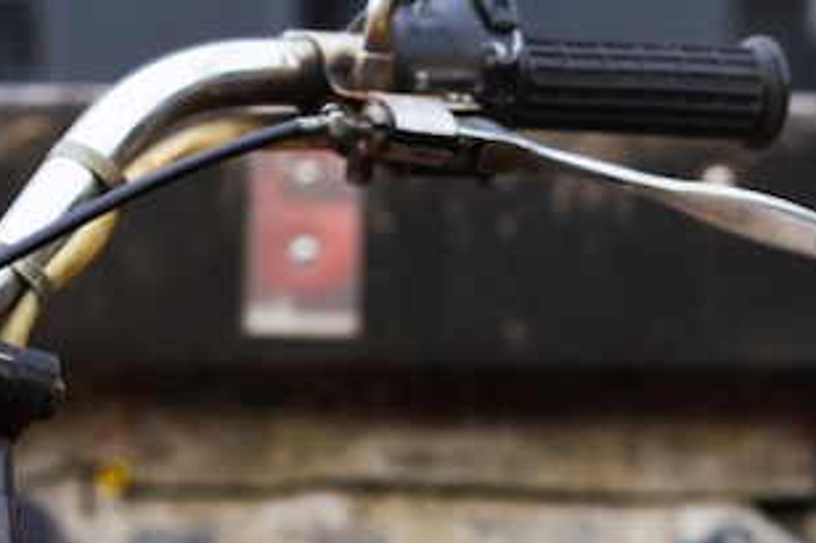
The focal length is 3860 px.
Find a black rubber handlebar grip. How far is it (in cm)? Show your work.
Position in the image: (653, 88)
Edges: (494, 99), (790, 91)
Size in the image = sqrt((790 - 494)**2 + (99 - 91)**2) = 296 px
True size ~ 10.4 cm
Depth = focal length * true size / size in the image = 3860 * 10.4 / 296 = 135.6 cm
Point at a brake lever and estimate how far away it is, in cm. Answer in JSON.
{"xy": [695, 199], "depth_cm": 122.4}
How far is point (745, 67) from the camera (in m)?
1.35
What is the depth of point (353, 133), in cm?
125.6
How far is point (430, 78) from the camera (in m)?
1.31
